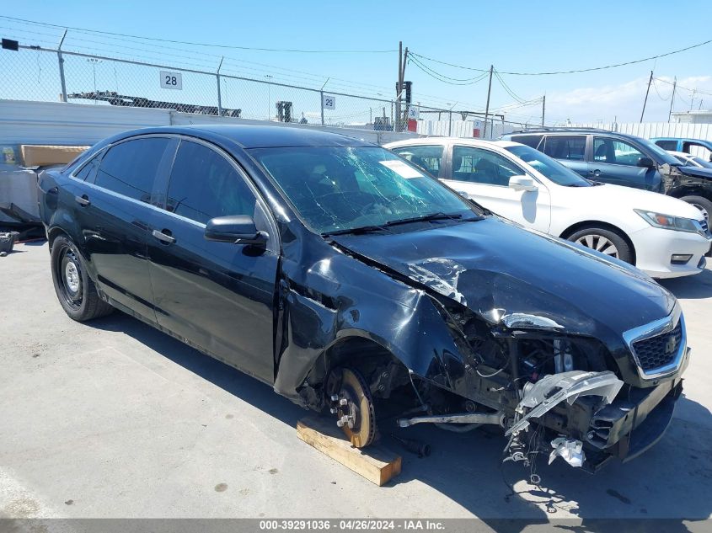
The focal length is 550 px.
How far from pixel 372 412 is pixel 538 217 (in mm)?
4538

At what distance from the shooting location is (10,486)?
2799mm

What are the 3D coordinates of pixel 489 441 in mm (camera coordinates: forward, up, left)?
(3334, -1060, -810)

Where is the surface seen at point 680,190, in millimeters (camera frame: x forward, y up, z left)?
(9172, 1262, -5398)

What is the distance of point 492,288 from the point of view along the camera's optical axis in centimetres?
261

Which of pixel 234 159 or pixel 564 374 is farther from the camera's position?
pixel 234 159

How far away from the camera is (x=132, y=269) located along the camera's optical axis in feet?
13.0

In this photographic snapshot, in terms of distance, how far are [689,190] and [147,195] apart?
8.83 meters

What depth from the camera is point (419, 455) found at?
3145 millimetres

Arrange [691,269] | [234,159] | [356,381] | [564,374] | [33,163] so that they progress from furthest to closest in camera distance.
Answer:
[33,163], [691,269], [234,159], [356,381], [564,374]

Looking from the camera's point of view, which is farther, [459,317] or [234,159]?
[234,159]

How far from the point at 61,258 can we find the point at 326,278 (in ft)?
11.0

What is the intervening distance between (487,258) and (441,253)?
0.24m

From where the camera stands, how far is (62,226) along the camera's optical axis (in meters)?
4.68

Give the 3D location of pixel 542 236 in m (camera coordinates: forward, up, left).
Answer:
(3.69, 0.20, -1.25)

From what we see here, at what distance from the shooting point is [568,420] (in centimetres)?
237

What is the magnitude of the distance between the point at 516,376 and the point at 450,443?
102cm

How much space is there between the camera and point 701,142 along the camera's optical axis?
15.8 m

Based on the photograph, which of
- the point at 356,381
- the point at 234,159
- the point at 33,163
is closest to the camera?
the point at 356,381

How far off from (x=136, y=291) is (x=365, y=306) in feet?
6.97

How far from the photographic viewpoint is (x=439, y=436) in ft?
11.1

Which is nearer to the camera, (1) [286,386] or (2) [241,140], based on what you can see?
(1) [286,386]

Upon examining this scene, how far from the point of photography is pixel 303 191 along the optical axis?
3297mm
